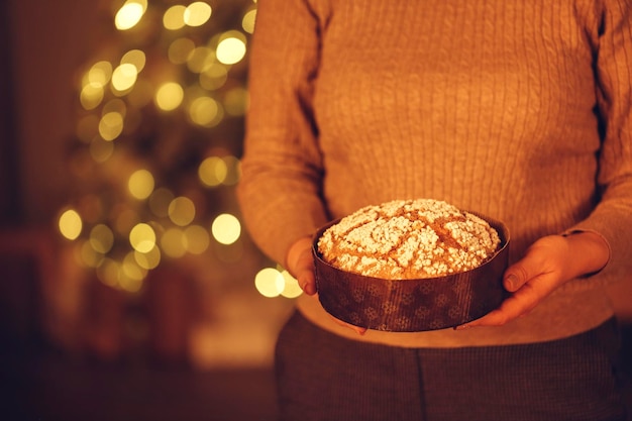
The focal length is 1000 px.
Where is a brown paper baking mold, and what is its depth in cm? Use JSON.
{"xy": [413, 293], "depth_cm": 94.4}
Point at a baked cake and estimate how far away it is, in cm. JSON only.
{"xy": [408, 241], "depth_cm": 99.9}
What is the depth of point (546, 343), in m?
1.100
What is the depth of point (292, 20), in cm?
117.4
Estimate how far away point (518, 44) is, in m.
1.078
